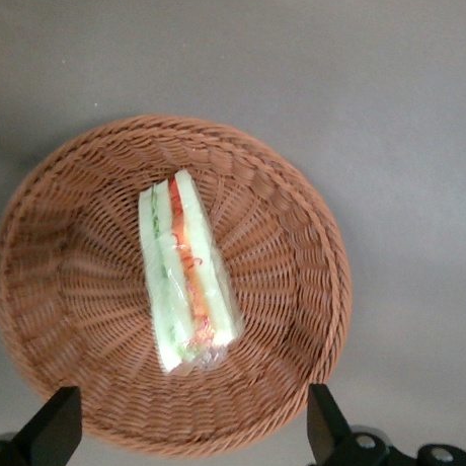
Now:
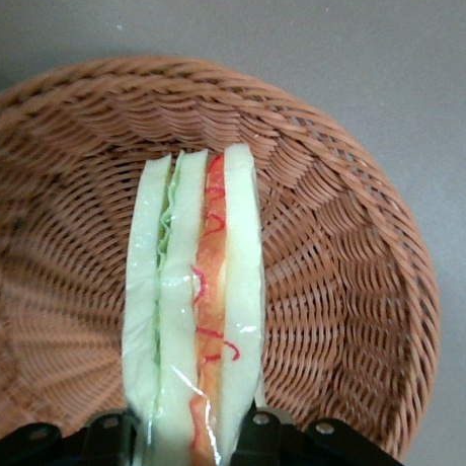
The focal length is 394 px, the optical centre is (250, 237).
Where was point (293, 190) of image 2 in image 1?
[232, 177]
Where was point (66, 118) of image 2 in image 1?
[78, 169]
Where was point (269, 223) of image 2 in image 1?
[222, 202]
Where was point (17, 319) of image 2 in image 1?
[77, 312]
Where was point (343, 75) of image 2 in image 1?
[245, 94]
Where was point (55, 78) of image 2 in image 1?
[67, 148]
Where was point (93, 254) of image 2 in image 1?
[115, 253]
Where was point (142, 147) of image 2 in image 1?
[129, 175]
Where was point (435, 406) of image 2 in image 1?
[380, 303]
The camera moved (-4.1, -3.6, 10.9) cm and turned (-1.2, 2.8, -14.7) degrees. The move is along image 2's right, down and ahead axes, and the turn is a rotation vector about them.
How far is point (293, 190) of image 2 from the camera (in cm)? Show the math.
Same point in image 1: (232, 177)
Lens distortion: small
Corrected for the turn = (232, 177) rotated by (1.2, -2.8, 14.7) degrees = (230, 163)
Parallax in x = 230 − 293 = -63 px
Pixels from centre = 230 − 250 = -20 px
Depth = (focal length × move right − pixels from centre × move ahead) ÷ parallax = (394 × (-4.1) − (-20) × 10.9) ÷ (-63) = (-1615.4 − (-218)) ÷ (-63) = -1397.4 ÷ (-63) = 22.2 cm
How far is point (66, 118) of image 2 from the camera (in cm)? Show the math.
Same point in image 1: (78, 169)
Lens distortion: small
Corrected for the turn = (78, 169) rotated by (1.2, -2.8, 14.7) degrees = (79, 114)
Parallax in x = 79 − 66 = 13 px
Pixels from centre = 79 − 250 = -171 px
Depth = (focal length × move right − pixels from centre × move ahead) ÷ parallax = (394 × (-4.1) − (-171) × 10.9) ÷ 13 = (-1615.4 − (-1863.9)) ÷ 13 = 248.5 ÷ 13 = 19.1 cm
